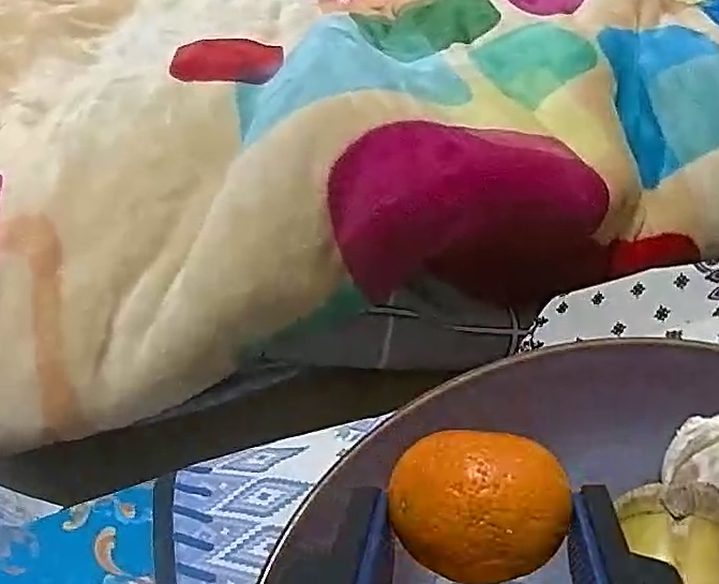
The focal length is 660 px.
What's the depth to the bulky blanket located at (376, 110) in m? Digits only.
0.334
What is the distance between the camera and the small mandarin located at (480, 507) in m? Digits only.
0.102
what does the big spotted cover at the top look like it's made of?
It looks like a soft, fuzzy plush fabric.
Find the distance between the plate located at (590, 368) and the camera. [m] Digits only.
0.178
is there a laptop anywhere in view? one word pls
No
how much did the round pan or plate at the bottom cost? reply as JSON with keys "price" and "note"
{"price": null, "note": "can't tell the price from a photo"}
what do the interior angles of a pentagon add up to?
The interior angles of a pentagon add up to 540 degrees.
